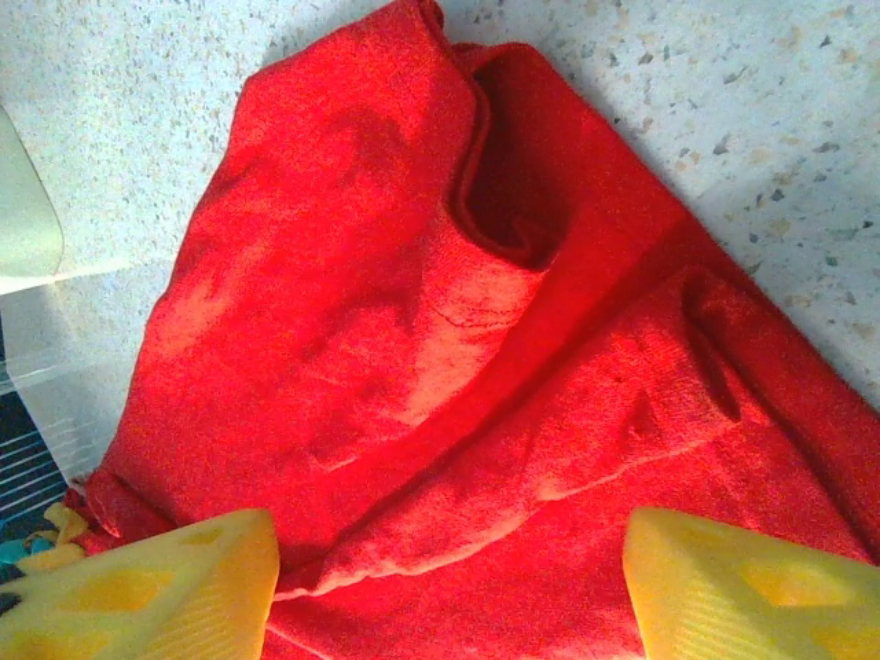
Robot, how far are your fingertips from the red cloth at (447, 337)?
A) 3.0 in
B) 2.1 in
B

